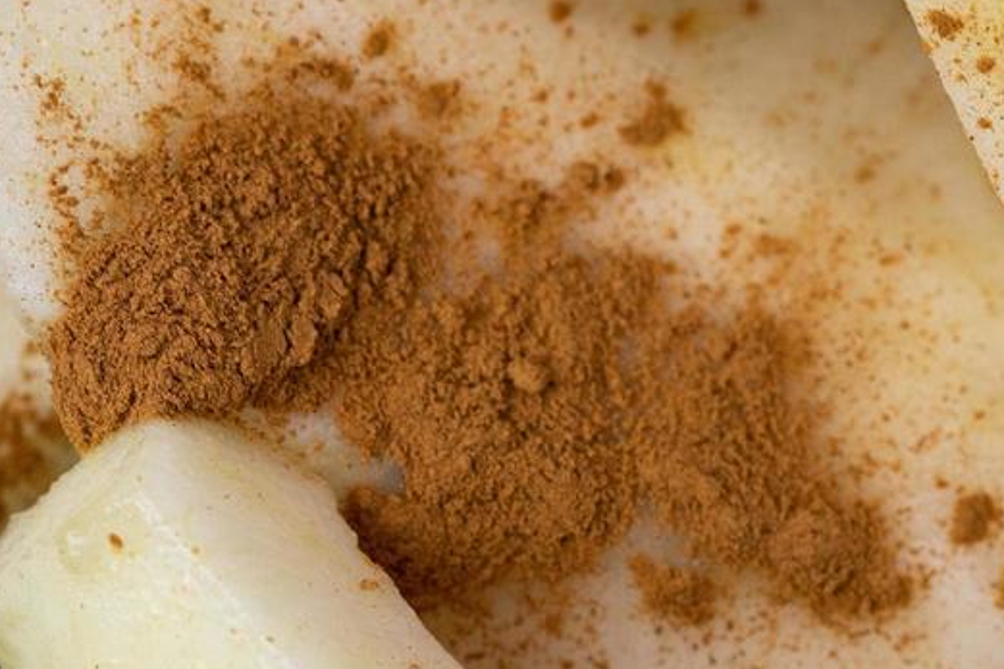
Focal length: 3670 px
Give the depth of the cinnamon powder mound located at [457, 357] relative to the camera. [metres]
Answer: 0.191 m.
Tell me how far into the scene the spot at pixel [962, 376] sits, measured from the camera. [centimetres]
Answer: 19.7 cm.
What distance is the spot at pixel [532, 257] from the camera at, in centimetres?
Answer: 19.3 cm.
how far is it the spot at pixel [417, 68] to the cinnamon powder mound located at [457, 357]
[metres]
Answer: 0.015 m.
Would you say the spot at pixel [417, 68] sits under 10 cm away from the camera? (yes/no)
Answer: No.
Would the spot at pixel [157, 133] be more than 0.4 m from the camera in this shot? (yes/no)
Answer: No.
